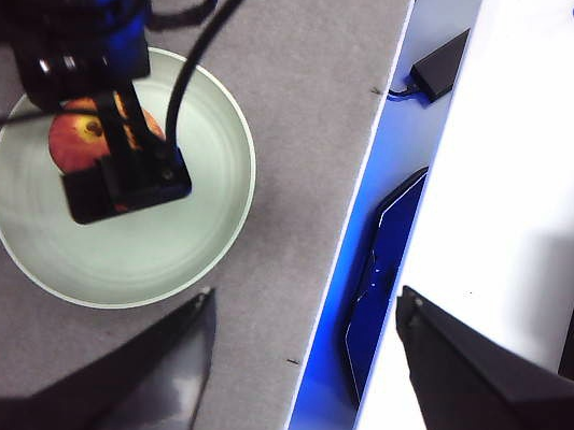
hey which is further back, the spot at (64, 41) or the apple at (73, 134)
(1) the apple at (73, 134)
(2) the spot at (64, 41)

(1)

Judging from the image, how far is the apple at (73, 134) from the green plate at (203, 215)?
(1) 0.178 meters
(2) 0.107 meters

(2)

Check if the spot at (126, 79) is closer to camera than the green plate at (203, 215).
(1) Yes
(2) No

(1)

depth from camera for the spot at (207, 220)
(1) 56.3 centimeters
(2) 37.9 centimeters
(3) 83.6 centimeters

(2)

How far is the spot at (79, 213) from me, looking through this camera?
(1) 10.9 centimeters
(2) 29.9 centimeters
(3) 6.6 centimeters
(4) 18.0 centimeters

(2)

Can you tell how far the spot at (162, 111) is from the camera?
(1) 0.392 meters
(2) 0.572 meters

(1)

